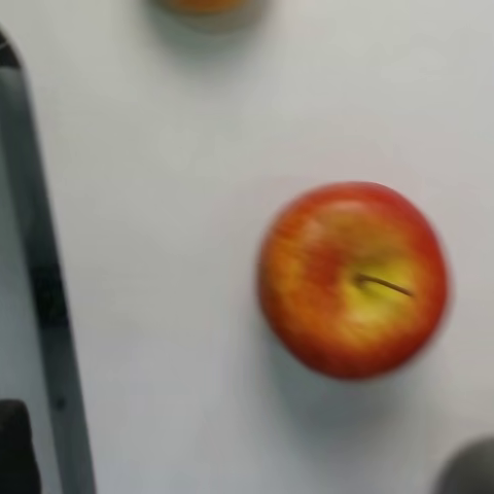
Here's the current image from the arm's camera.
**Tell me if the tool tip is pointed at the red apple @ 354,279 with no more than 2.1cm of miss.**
No.

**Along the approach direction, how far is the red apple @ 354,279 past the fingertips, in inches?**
Roughly 4.2in.

